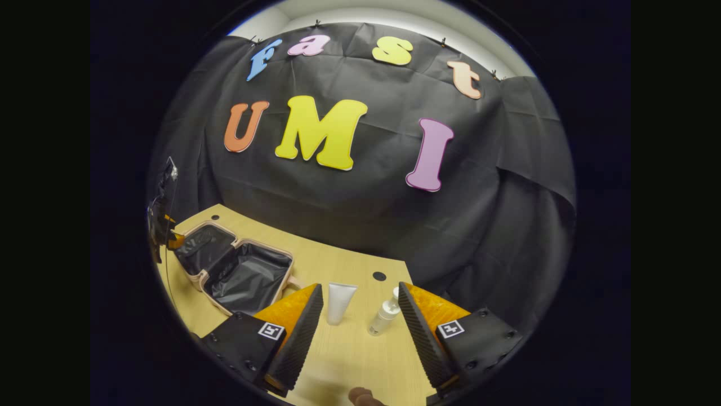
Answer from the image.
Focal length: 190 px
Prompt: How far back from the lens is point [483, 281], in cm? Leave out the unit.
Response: 65.7

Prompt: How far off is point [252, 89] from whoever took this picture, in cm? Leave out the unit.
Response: 60.9

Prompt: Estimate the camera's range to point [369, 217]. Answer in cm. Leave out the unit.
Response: 72.5

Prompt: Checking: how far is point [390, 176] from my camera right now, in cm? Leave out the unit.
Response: 65.3

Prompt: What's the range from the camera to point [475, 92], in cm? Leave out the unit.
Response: 54.2

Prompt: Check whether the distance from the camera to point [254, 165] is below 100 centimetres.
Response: yes

